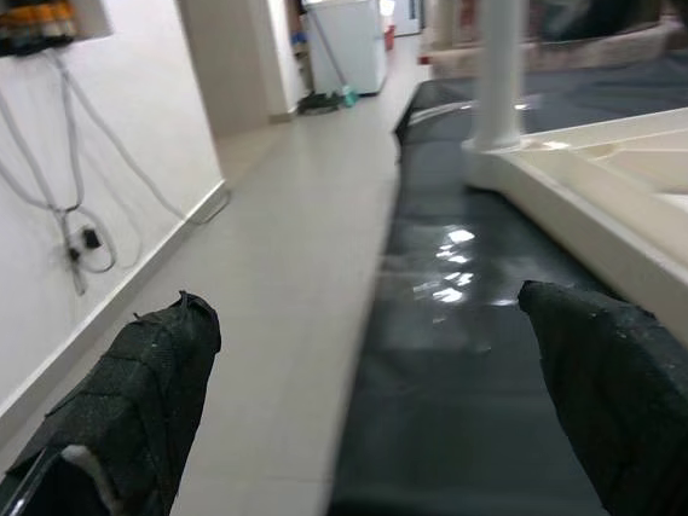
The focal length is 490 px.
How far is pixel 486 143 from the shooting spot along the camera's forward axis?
41.8 cm

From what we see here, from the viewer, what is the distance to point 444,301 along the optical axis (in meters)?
0.299

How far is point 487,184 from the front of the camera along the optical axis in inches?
16.77

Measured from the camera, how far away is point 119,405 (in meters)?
0.065

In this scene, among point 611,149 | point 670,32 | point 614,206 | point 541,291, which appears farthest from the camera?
point 670,32

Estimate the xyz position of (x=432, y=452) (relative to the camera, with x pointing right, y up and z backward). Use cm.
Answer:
(3.6, -8.0, -20.3)

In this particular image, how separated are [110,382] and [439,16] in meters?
1.267

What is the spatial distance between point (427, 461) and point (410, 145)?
1.420 ft

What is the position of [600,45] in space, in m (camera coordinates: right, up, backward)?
(0.548, 0.456, -1.060)

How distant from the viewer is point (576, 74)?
782mm

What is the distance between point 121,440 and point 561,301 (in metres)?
0.076

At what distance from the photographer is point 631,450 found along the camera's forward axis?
7.0 cm

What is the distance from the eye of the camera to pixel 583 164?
1.210 ft

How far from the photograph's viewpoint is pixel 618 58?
3.476 ft

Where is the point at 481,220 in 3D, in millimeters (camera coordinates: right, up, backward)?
(108, 29, -387)

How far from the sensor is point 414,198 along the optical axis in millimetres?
440

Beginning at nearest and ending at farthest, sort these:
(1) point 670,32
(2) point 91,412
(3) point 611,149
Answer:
(2) point 91,412
(3) point 611,149
(1) point 670,32

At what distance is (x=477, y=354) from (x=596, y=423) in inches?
7.02

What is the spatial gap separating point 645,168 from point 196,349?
0.390m

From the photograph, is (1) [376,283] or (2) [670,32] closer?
(1) [376,283]

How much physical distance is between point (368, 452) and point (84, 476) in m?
0.163

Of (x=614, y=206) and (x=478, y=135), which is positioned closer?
(x=614, y=206)
